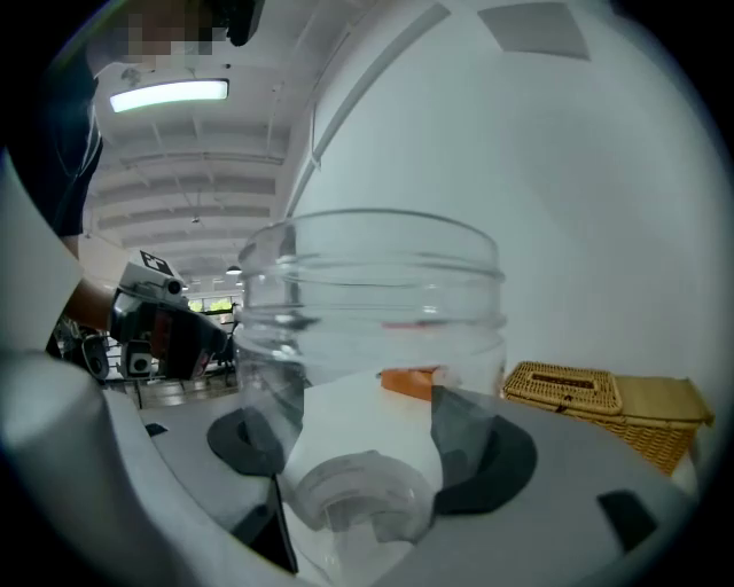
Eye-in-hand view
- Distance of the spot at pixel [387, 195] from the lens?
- Approx. 59.0 centimeters
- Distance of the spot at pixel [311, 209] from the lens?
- Approx. 133.8 centimeters
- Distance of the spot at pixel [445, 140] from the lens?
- Approx. 36.8 centimeters
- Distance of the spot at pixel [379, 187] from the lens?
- Approx. 62.0 centimeters
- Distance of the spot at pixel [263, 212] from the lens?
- Approx. 387.1 centimeters
